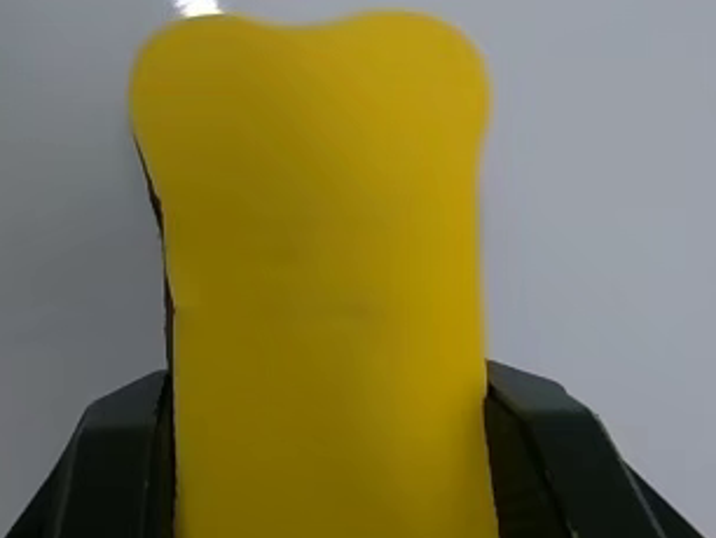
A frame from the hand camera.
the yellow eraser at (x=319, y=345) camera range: 9 centimetres
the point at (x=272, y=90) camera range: 10 centimetres
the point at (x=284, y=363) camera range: 9 centimetres
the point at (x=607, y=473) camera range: 8 centimetres
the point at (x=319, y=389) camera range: 9 centimetres
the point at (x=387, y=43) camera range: 10 centimetres
